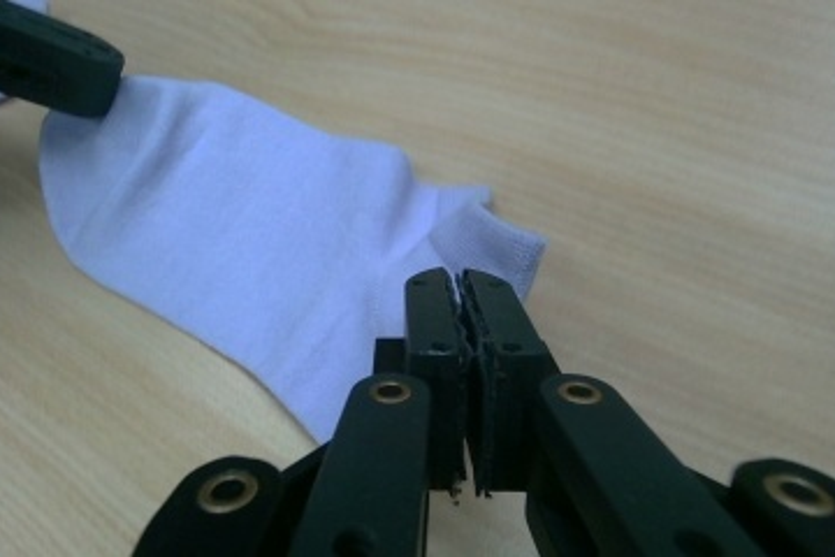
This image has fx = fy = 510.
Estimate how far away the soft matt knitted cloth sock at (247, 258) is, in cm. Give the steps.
True span ≈ 8.3 cm
Edge pixels: (194, 333), (335, 137)
Apparent span = √((335 − 194)² + (333 − 137)²) = 241 px
Depth = focal length × true span / apparent span = 510 × 8.3 / 241 = 17.6 cm
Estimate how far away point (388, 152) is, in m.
0.172
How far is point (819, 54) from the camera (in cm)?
19.1
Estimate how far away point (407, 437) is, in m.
0.061
